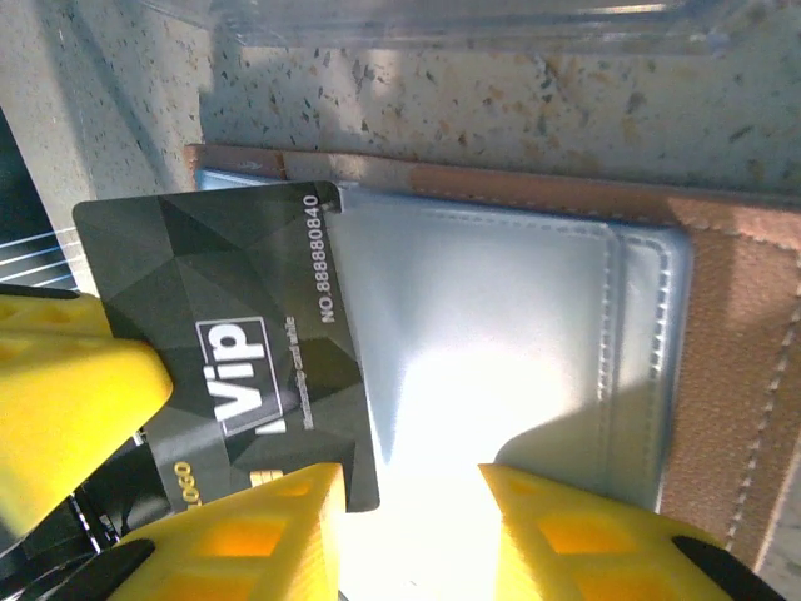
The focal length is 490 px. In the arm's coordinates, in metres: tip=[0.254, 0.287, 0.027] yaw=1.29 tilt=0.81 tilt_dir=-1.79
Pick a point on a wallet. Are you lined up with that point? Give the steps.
Wallet: pixel (732, 456)
Going straight down, the gripper lands at: (452, 453)
Gap right in the picture ≈ 0.043 m
Gap up in the picture ≈ 0.028 m
Picture right, in the arm's axes = (cos(yaw), sin(yaw)) = (cos(1.29), sin(1.29)) = (0.277, 0.961)
Picture up, in the arm's axes = (-sin(yaw), cos(yaw)) = (-0.961, 0.277)
Move = gap right * picture right + gap up * picture up = 0.043 * (0.277, 0.961) + 0.028 * (-0.961, 0.277) = (-0.015, 0.049) m
Goal = tip + move = (0.254, 0.287) + (-0.015, 0.049) = (0.239, 0.336) m
Length of the move = sqrt((-0.015)^2 + 0.049^2) = 0.051 m
Lined up (within 0.02 m)? 0.051 >= 0.02, so no
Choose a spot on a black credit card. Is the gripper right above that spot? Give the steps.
Black credit card: pixel (220, 276)
Going straight down, the gripper lands at: (452, 453)
Gap right in the picture ≈ -0.048 m
Gap up in the picture ≈ 0.032 m
Picture right, in the arm's axes = (cos(yaw), sin(yaw)) = (cos(1.29), sin(1.29)) = (0.277, 0.961)
Picture up, in the arm's axes = (-sin(yaw), cos(yaw)) = (-0.961, 0.277)
Move = gap right * picture right + gap up * picture up = -0.048 * (0.277, 0.961) + 0.032 * (-0.961, 0.277) = (-0.044, -0.037) m
Goal = tip + move = (0.254, 0.287) + (-0.044, -0.037) = (0.210, 0.250) m
Length of the move = sqrt((-0.044)^2 + (-0.037)^2) = 0.057 m
Lined up (within 0.02 m)? 0.057 >= 0.02, so no
